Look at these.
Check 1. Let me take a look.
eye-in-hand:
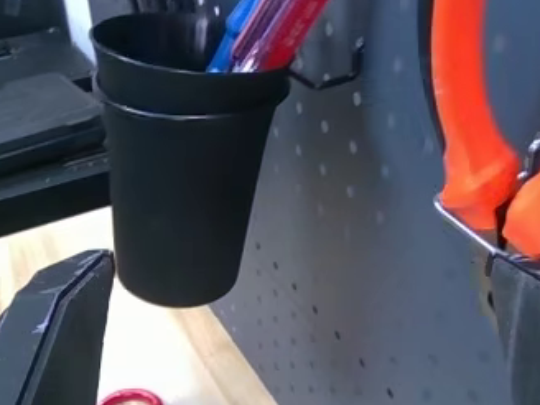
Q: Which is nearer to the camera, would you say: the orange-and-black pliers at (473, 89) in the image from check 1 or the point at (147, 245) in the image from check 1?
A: The orange-and-black pliers at (473, 89) in the image from check 1
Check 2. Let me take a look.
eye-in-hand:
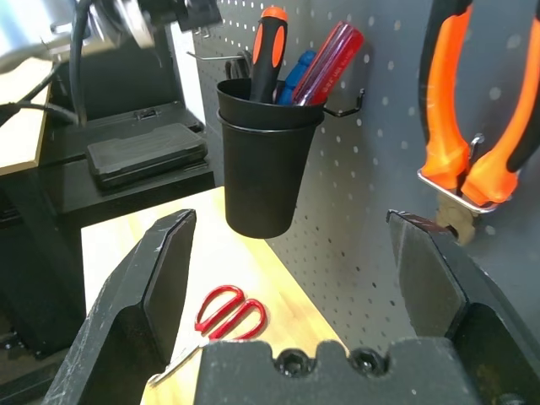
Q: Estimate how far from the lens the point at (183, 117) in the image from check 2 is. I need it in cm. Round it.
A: 135 cm
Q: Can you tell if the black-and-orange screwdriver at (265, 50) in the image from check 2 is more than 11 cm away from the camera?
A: Yes
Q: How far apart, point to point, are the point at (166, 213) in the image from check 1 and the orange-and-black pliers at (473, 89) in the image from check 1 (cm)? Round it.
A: 14 cm
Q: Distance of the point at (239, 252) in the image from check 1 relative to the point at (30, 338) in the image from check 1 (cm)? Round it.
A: 22 cm
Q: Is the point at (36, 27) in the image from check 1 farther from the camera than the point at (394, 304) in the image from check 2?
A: Yes
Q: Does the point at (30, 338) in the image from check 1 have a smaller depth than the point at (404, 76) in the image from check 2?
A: Yes
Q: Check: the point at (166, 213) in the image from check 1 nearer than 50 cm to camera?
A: Yes
